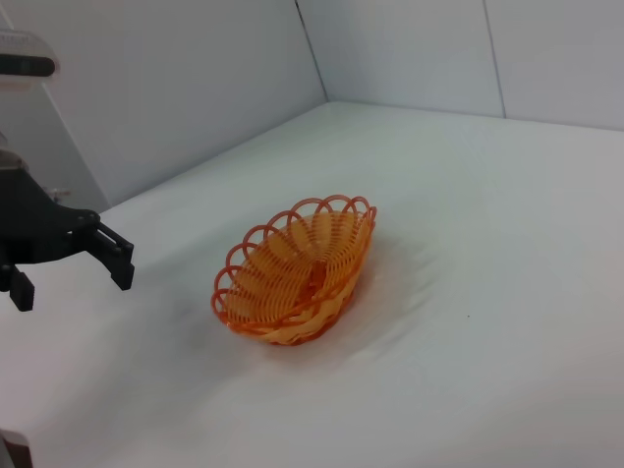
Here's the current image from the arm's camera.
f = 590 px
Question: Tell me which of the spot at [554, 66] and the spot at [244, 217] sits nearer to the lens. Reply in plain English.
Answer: That's the spot at [554, 66].

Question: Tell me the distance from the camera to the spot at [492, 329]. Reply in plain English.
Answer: Roughly 38.3 cm.

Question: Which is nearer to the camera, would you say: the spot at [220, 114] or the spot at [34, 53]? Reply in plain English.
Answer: Should be the spot at [34, 53].

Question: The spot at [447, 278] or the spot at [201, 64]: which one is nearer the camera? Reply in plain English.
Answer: The spot at [447, 278] is nearer.

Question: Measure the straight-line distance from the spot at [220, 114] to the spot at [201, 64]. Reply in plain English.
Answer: Approximately 7.9 cm.

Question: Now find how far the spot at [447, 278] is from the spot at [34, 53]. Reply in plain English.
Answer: Close to 38.4 cm.

